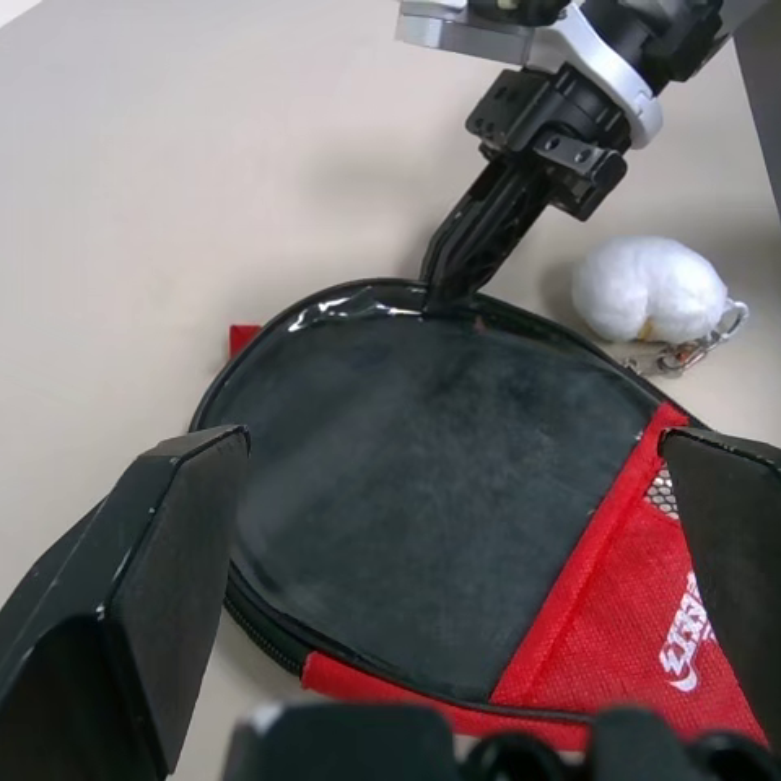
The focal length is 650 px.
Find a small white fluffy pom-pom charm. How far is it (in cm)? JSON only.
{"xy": [648, 288], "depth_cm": 27.1}
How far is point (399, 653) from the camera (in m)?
0.202
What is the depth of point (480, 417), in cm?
25.6
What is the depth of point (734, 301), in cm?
27.4
